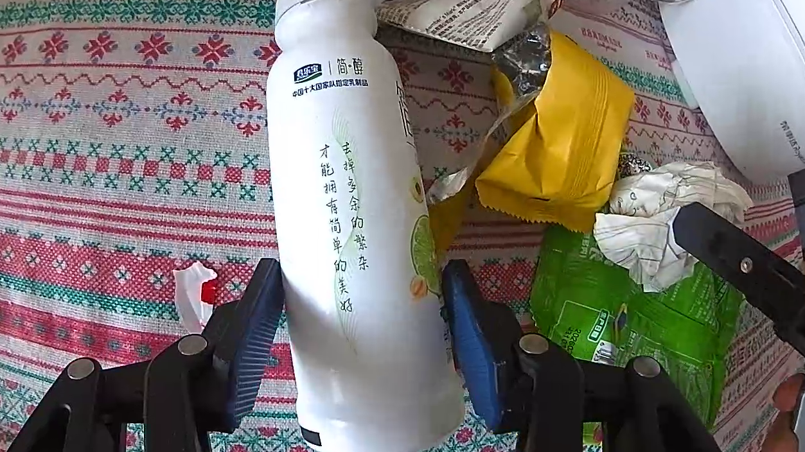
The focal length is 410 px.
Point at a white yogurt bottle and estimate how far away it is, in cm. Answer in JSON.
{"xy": [350, 196], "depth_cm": 9.9}
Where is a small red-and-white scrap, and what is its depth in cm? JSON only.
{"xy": [194, 291], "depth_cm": 13.3}
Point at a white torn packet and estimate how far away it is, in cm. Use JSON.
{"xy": [480, 11], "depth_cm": 15.3}
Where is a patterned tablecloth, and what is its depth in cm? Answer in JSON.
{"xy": [57, 120], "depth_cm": 13.8}
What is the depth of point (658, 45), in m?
0.250
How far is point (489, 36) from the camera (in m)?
0.147
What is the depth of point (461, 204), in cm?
16.6
